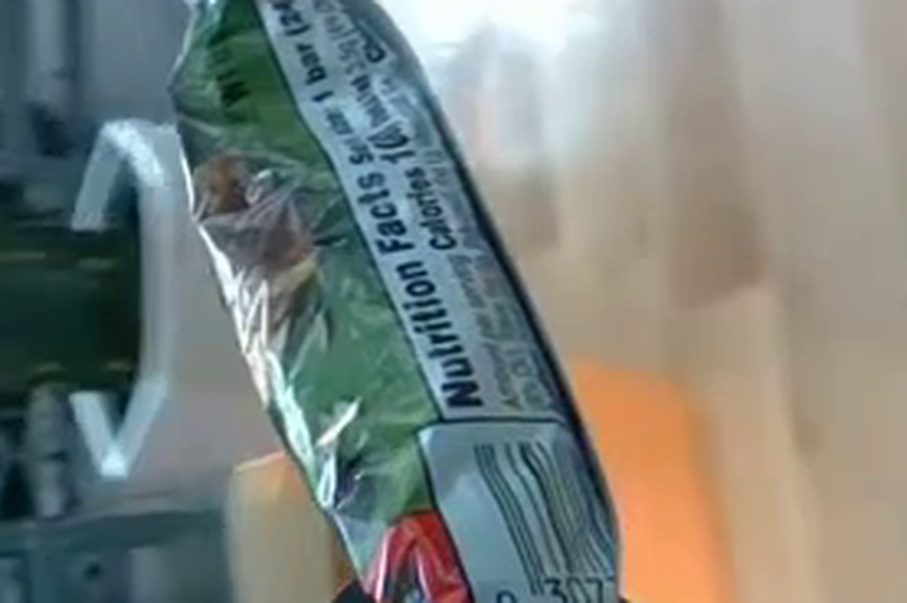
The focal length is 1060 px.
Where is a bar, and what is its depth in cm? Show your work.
Pixel: (338, 237)
Edge pixels: (326, 513), (585, 432)
Size in the image = sqrt((585 - 326)^2 + (513 - 432)^2) = 271 px
Real size: about 2.4 cm
Distance = focal length * real size / size in the image = 1060 * 2.4 / 271 = 9.4 cm
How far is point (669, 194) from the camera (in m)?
0.355
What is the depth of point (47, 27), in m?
3.530
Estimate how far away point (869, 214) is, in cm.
28.7
